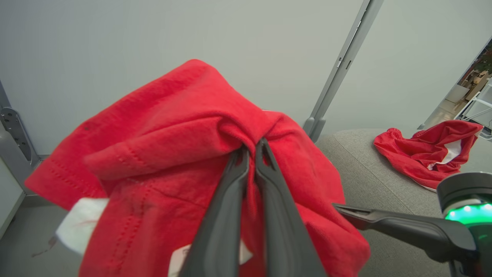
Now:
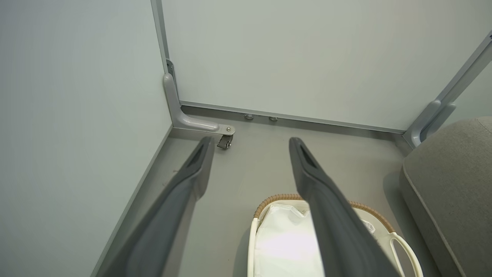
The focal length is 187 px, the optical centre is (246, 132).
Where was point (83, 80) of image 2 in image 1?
out of view
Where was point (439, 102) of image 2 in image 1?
[313, 119]
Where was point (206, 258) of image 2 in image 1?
out of view
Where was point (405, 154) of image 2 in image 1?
hidden
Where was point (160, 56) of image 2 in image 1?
out of view
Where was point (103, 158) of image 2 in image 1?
out of view
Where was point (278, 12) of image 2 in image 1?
[146, 50]
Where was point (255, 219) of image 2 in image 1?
out of view
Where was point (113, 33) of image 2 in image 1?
out of view
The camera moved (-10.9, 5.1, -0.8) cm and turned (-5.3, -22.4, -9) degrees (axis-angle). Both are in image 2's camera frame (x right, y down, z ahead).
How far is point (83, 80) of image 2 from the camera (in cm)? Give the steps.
In image 1: out of view, so can't triangulate
Depth by eye ~ 25.8 cm
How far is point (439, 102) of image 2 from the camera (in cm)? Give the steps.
In image 1: (313, 119)
Lens distortion: too large to triangulate
Depth by eye ~ 64.0 cm
